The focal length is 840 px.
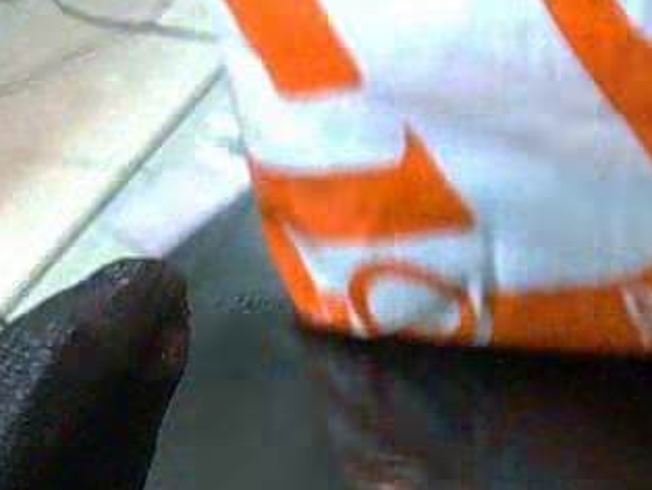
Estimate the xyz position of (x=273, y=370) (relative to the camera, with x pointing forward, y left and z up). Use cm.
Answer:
(38.1, 2.3, -5.6)

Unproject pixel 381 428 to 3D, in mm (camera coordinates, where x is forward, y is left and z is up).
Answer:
(347, -23, -75)

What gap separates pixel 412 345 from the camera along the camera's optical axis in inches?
14.71

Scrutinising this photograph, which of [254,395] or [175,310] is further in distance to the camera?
[254,395]

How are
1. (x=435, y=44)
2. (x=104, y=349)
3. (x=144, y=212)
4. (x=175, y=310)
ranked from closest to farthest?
(x=104, y=349) < (x=175, y=310) < (x=435, y=44) < (x=144, y=212)

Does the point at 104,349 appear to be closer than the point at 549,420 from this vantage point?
Yes

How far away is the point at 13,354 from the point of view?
0.248 feet

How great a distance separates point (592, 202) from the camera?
0.886 ft

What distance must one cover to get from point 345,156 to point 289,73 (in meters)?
0.036

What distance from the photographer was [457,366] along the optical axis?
1.182 feet

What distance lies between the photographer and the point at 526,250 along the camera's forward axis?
0.970 feet

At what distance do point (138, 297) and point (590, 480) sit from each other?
0.861 feet

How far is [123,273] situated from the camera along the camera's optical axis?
98 millimetres

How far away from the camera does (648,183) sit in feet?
0.844

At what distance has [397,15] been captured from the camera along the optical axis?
0.839 feet

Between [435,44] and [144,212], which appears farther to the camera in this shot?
[144,212]

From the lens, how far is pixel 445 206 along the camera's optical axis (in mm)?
297

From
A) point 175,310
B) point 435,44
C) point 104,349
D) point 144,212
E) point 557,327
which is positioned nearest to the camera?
point 104,349

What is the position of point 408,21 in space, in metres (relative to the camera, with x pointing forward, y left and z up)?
(0.255, -0.025, 0.069)

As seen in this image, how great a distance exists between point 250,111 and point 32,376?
0.864 ft

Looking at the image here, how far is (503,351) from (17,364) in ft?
1.004

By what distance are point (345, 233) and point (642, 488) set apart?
0.147 metres

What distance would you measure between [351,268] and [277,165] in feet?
0.171
